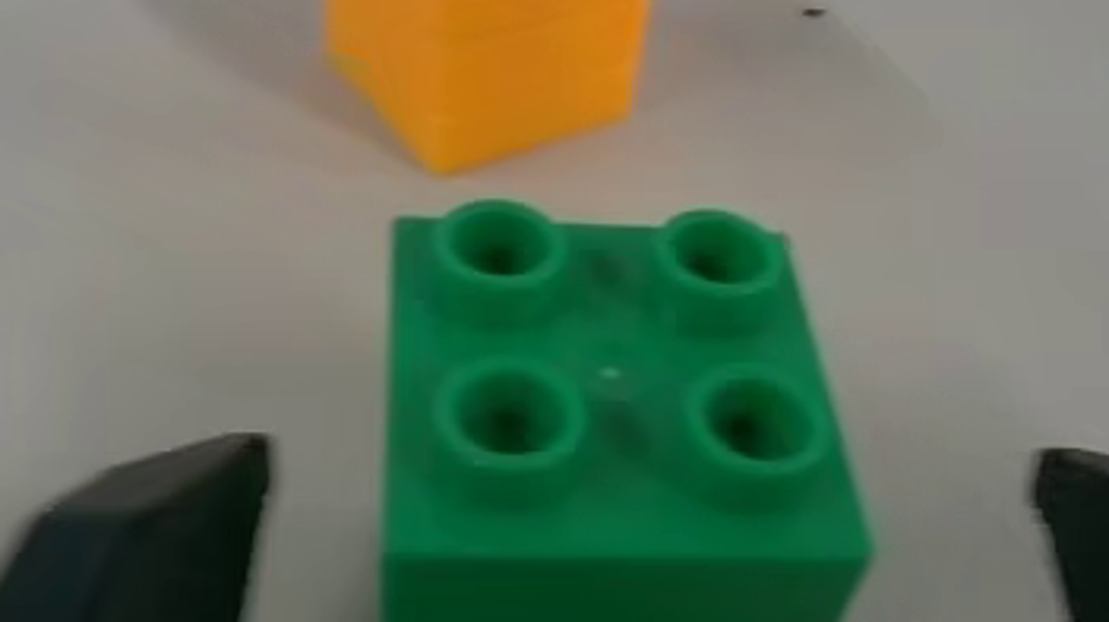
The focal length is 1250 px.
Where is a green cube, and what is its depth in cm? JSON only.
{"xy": [627, 541], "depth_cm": 8.5}
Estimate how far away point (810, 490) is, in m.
0.088
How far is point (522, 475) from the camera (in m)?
0.084
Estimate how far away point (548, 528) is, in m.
0.086
